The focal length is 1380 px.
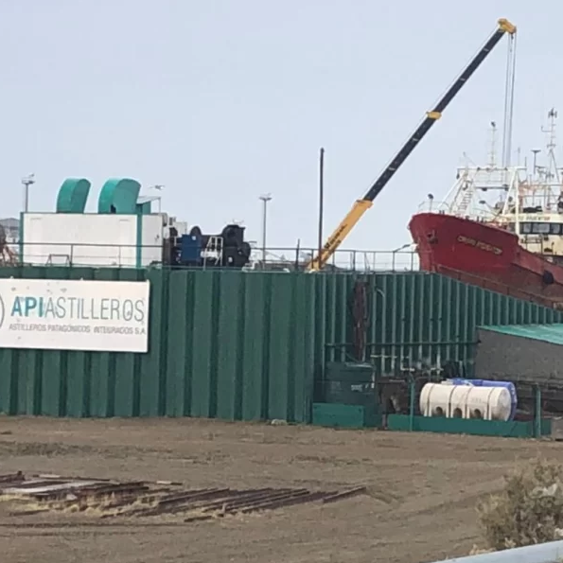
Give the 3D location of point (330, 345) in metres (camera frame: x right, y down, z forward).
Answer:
(1.21, 1.59, 33.92)

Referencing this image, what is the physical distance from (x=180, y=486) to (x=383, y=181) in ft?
144

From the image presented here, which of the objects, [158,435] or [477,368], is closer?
[158,435]

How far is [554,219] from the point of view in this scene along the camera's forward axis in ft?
179

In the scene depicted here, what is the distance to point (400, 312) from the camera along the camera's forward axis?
3648cm

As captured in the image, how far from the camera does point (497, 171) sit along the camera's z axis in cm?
5724

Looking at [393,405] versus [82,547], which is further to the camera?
[393,405]

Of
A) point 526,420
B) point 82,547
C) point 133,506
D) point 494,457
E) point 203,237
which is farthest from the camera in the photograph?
point 203,237

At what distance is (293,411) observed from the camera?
33247 millimetres

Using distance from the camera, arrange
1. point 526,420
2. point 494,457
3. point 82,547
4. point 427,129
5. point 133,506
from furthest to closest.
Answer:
point 427,129 > point 526,420 > point 494,457 > point 133,506 > point 82,547

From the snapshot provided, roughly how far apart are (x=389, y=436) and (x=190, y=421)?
16.7 feet

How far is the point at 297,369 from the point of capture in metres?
33.2

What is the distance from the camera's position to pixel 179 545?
14.9 meters

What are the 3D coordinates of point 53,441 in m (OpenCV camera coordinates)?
(-4.70, 3.29, 28.36)

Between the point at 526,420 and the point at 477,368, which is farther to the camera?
the point at 477,368

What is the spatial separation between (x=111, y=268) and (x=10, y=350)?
324 cm

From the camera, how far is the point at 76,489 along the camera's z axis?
795 inches

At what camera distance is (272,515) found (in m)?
17.9

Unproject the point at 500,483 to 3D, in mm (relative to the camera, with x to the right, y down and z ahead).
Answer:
(3435, 3167, 21593)

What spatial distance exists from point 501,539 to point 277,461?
17135 millimetres

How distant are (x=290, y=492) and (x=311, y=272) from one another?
13503 millimetres

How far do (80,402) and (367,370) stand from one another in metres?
7.11

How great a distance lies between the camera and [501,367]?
129ft
